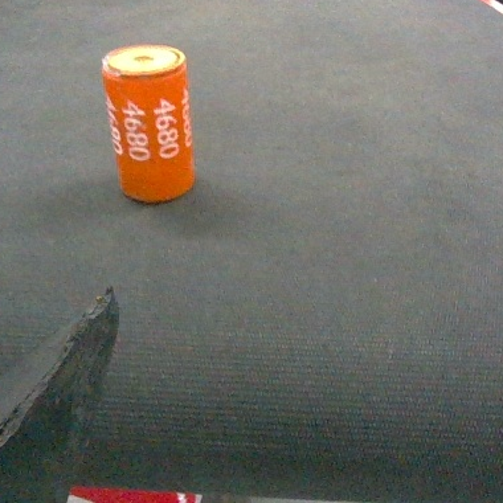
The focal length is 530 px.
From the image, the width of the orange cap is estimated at 1.8 inches.
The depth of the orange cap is 11.5 inches.
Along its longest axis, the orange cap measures 3.6 inches.
